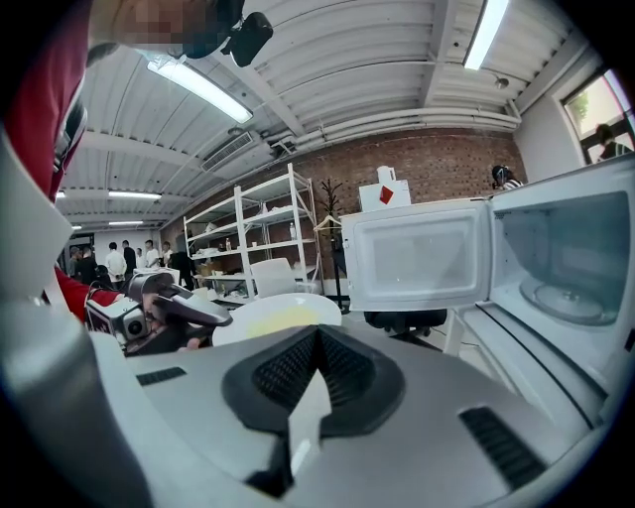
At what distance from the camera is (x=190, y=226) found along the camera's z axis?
2994 millimetres

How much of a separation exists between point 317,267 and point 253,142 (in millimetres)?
2056

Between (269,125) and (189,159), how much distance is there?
135.9cm

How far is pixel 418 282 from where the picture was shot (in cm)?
28.0

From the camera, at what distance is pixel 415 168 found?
169.3cm

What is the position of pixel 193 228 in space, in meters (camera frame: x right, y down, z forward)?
(-3.099, -0.437, 3.099)

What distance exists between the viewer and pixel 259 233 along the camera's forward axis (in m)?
2.49

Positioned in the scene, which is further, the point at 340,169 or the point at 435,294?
the point at 340,169

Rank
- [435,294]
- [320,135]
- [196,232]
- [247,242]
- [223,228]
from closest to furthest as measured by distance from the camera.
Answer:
[435,294], [320,135], [223,228], [247,242], [196,232]

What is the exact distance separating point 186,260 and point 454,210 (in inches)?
144.81

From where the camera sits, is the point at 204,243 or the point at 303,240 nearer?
the point at 303,240

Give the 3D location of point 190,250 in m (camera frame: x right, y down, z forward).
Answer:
(-2.678, 0.093, 2.598)

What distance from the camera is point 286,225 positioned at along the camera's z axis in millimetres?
2337

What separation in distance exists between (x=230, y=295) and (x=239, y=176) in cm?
222.4

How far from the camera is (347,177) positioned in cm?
202.7

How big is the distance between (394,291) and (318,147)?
2.44m

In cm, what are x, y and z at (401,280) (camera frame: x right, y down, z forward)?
(18.2, 7.4, 29.5)

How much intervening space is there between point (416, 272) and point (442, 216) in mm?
126

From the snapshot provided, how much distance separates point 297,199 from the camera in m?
1.85

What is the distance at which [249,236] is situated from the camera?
2.56 metres

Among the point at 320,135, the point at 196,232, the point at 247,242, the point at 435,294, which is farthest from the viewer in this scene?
the point at 196,232

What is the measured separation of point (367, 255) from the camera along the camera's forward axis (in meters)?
0.32
